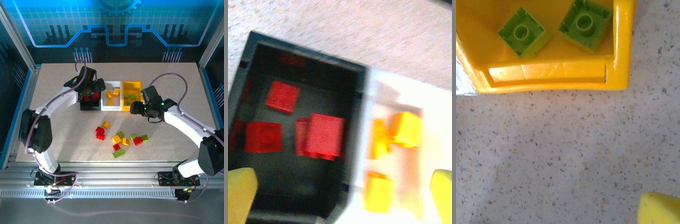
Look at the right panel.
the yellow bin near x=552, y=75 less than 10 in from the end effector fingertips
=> Yes
